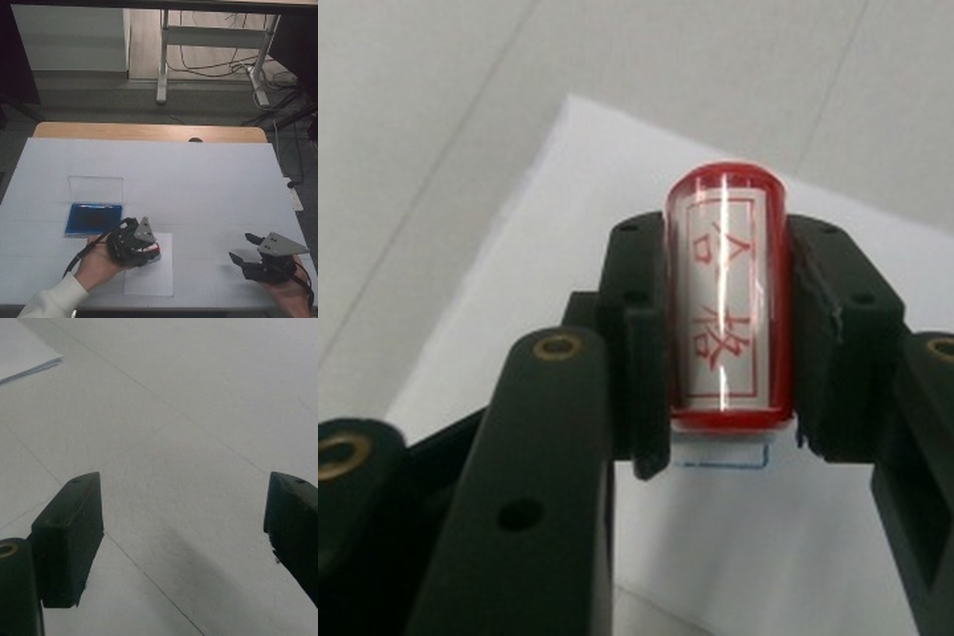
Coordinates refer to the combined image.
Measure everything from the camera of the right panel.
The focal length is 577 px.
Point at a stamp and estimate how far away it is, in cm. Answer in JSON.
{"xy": [730, 300], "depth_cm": 10.0}
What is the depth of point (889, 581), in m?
0.13
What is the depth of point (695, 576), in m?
0.13
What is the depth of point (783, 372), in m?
0.10
